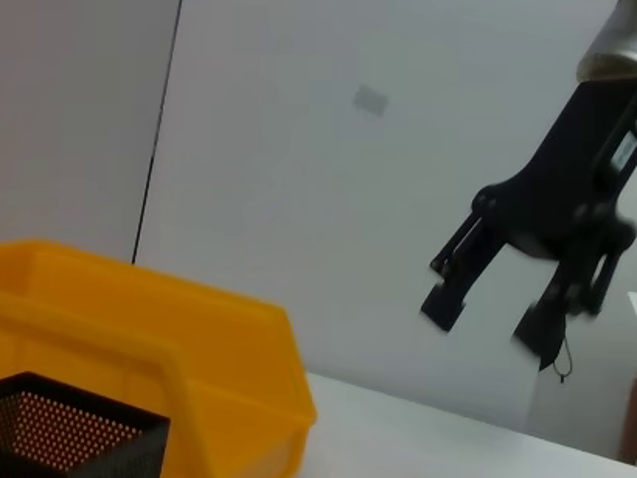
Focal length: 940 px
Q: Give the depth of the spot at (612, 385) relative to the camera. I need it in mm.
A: 2773 millimeters
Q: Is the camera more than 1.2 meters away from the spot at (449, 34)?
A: no
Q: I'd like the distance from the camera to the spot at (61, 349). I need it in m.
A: 0.481 meters
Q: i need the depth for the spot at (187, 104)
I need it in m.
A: 0.897 meters
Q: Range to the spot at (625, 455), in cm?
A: 261.6 centimeters
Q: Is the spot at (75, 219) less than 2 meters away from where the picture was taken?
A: yes
